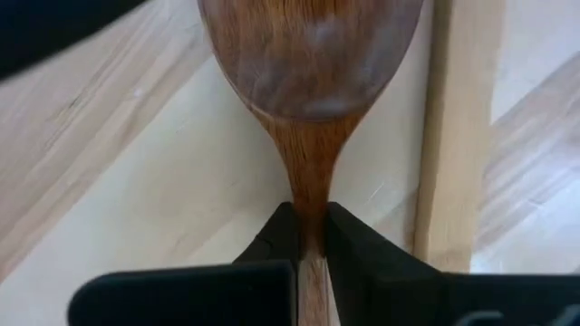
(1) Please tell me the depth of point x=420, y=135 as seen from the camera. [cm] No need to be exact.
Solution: Approx. 10cm.
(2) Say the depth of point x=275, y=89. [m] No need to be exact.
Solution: Approx. 0.08m.
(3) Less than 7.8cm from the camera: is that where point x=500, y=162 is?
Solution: No.
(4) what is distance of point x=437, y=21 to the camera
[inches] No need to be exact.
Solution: Approx. 3in.
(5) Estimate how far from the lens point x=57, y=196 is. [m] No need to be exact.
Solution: Approx. 0.09m.
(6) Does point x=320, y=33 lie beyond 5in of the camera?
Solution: No.
